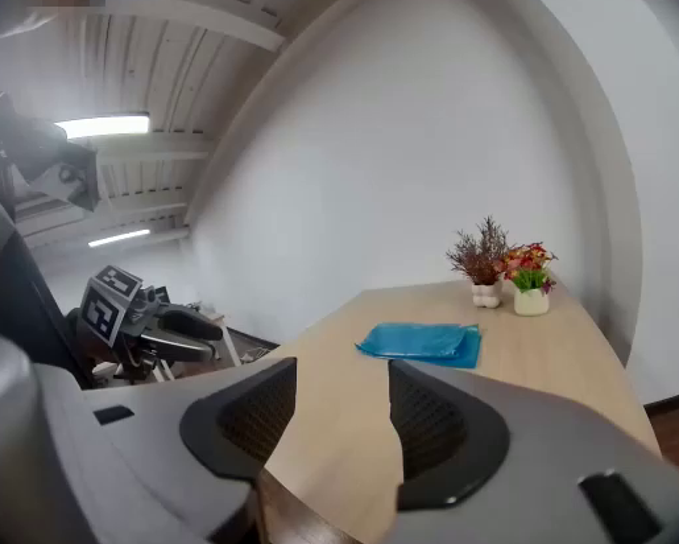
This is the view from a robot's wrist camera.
<question>In this picture, how far from the camera is pixel [220, 260]?</question>
<answer>The camera is 8.8 feet from pixel [220, 260].</answer>
<question>Do you see a blue bag anywhere? True or false?</question>
<answer>true</answer>
<question>distance camera pixel [269, 267]</question>
<answer>Somewhere near 6.2 feet.</answer>
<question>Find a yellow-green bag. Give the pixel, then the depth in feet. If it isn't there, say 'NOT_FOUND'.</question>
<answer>NOT_FOUND</answer>
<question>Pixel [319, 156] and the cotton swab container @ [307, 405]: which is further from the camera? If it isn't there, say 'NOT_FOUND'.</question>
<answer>NOT_FOUND</answer>
